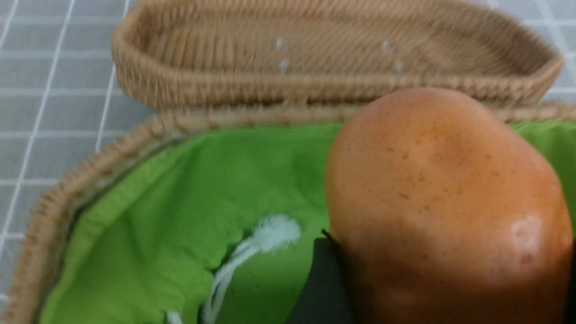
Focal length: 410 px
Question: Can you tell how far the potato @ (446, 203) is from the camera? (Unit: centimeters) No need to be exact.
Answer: Roughly 9 cm from the viewpoint.

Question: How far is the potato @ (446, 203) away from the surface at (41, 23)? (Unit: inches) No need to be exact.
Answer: About 16 in, straight-line.

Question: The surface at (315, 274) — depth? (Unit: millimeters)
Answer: 92 mm or so.

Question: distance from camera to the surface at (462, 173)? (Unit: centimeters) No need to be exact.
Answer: The camera is 9 cm from the surface at (462, 173).

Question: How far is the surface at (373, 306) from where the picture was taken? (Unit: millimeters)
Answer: 96 mm, roughly.

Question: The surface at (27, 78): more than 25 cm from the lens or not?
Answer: Yes

